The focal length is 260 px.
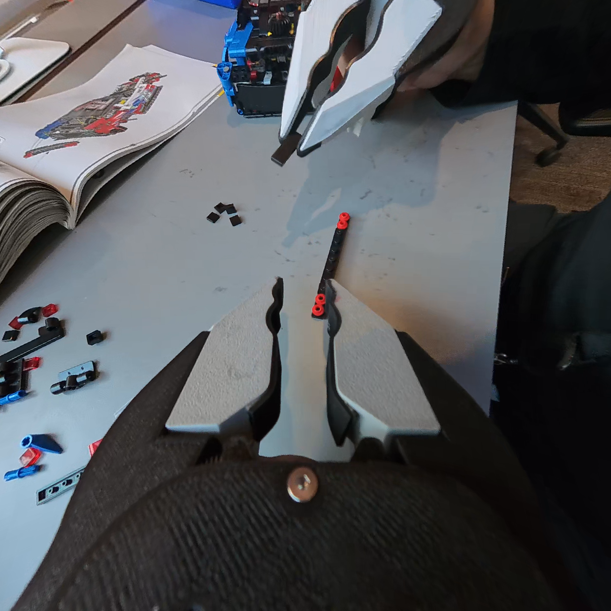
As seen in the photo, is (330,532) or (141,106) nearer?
(330,532)

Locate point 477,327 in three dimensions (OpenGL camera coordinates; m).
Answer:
(0.107, -0.014, -0.160)

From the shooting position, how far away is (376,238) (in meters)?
0.195

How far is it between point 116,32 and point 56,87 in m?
0.149

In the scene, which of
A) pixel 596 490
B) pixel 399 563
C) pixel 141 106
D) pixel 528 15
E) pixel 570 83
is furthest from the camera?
pixel 141 106

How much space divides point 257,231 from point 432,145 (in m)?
0.173

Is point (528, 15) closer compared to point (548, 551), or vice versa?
point (548, 551)

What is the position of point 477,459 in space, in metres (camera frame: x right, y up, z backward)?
(0.038, -0.034, -0.057)

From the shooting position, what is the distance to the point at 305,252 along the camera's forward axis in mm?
197

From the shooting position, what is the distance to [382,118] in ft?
0.822

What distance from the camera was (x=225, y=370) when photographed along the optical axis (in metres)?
0.079

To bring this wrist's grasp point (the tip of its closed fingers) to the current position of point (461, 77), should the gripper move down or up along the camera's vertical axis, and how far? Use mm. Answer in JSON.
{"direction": "up", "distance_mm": 187}

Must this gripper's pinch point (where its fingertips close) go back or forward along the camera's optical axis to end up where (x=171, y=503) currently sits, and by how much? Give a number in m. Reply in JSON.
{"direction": "back", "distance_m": 0.105}

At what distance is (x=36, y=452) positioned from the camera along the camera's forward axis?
15.5cm

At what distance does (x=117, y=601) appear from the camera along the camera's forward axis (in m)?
0.037

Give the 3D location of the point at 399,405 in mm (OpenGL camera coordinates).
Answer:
(25, -27, -69)

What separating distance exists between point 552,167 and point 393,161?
1.314m

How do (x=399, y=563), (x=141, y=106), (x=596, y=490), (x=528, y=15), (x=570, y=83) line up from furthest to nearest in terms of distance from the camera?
(x=141, y=106)
(x=570, y=83)
(x=528, y=15)
(x=596, y=490)
(x=399, y=563)

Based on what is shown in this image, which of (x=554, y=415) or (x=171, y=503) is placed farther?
(x=554, y=415)

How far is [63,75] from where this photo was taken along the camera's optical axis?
0.359 metres

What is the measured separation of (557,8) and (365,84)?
0.200 m

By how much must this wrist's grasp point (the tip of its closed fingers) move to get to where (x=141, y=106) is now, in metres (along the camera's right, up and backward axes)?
(-0.192, 0.218, -0.148)

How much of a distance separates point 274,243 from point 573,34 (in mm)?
291

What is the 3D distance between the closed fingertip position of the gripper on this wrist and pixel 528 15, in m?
0.279

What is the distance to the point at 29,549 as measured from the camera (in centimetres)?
13.7

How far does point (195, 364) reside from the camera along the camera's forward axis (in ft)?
0.265

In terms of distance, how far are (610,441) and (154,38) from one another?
2.138 ft
